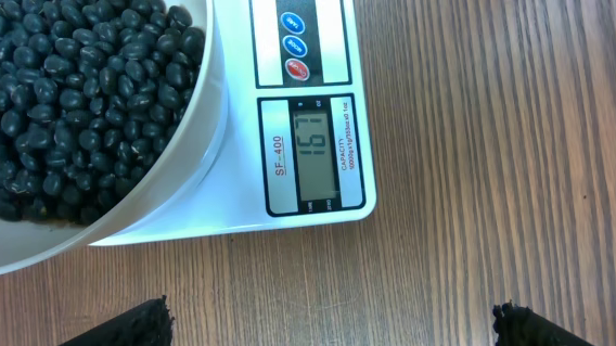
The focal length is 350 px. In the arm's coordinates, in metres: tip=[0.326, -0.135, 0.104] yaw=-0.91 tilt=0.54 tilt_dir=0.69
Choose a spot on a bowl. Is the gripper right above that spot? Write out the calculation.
Bowl: pixel (29, 242)
Where the gripper would land: (344, 267)
Gap right in the picture ~ -0.135 m
Gap up in the picture ~ 0.017 m
Picture right, in the arm's axes = (cos(yaw), sin(yaw)) = (cos(-0.91), sin(-0.91)) = (0.614, -0.790)
Picture up, in the arm's axes = (-sin(yaw), cos(yaw)) = (0.790, 0.614)
Move = gap right * picture right + gap up * picture up = -0.135 * (0.614, -0.790) + 0.017 * (0.790, 0.614) = (-0.069, 0.117) m
Target = tip + move = (0.326, -0.135) + (-0.069, 0.117) = (0.257, -0.018) m
Length of the move = sqrt((-0.069)**2 + 0.117**2) = 0.136 m
Lined up (within 0.02 m)? 0.136 >= 0.02, so no
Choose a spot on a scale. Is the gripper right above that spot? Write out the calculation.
Scale: pixel (290, 178)
Where the gripper would land: (344, 267)
Gap right in the picture ~ -0.031 m
Gap up in the picture ~ 0.052 m
Picture right, in the arm's axes = (cos(yaw), sin(yaw)) = (cos(-0.91), sin(-0.91)) = (0.614, -0.790)
Picture up, in the arm's axes = (-sin(yaw), cos(yaw)) = (0.790, 0.614)
Move = gap right * picture right + gap up * picture up = -0.031 * (0.614, -0.790) + 0.052 * (0.790, 0.614) = (0.022, 0.056) m
Target = tip + move = (0.326, -0.135) + (0.022, 0.056) = (0.348, -0.079) m
Length of the move = sqrt(0.022**2 + 0.056**2) = 0.060 m
Lined up (within 0.02 m)? 0.060 >= 0.02, so no
